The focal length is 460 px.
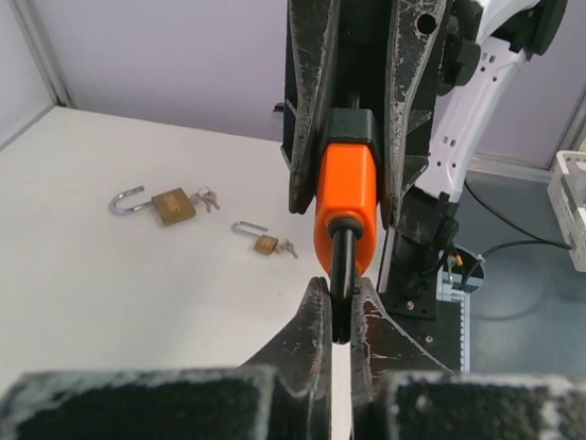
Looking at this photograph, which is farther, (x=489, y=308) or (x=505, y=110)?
(x=505, y=110)

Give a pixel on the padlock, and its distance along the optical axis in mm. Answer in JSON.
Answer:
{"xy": [348, 193], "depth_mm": 133}

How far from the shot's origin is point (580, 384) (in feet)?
0.102

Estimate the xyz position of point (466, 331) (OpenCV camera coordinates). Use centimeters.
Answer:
(23.1, 14.8, 57.9)

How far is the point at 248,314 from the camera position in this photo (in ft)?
2.026

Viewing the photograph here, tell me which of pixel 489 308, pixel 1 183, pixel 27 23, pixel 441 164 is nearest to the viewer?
pixel 441 164

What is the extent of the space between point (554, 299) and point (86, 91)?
973 millimetres

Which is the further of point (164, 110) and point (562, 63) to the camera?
point (164, 110)

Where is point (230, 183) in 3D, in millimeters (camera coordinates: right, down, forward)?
(-104, -63, 810)

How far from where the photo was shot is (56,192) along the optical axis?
80.0cm

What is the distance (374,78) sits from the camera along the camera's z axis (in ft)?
0.658

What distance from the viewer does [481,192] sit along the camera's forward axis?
2.543ft

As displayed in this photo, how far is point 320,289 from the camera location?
128 mm

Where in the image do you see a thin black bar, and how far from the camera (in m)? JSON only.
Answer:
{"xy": [344, 260], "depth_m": 0.129}

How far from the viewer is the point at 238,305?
24.70 inches

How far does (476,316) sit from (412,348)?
571mm

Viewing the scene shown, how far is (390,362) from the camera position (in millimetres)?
77

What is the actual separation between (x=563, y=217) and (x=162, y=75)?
0.780 m

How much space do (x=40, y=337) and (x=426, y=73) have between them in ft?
1.949
